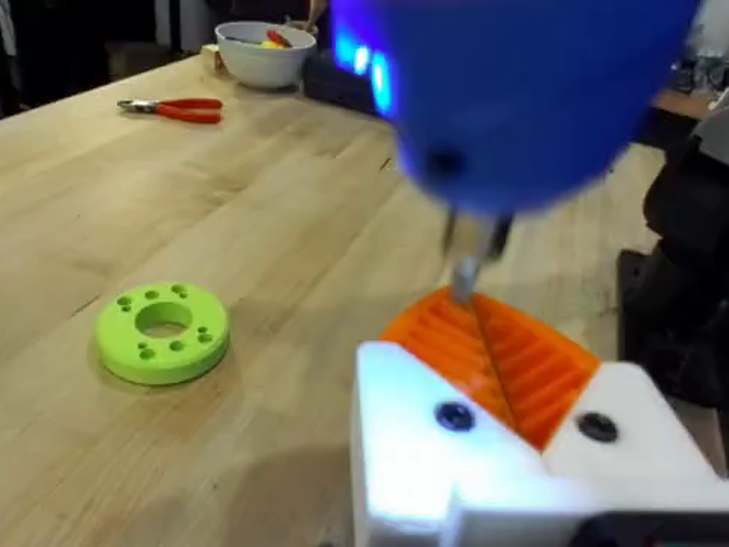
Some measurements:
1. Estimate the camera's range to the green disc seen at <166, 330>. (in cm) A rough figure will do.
39
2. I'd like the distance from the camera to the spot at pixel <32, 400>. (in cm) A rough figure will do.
33
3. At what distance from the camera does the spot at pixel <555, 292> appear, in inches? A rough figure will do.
20
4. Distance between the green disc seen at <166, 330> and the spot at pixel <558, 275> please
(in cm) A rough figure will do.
36
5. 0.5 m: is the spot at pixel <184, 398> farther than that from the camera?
no
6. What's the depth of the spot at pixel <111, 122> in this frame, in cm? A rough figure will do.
67
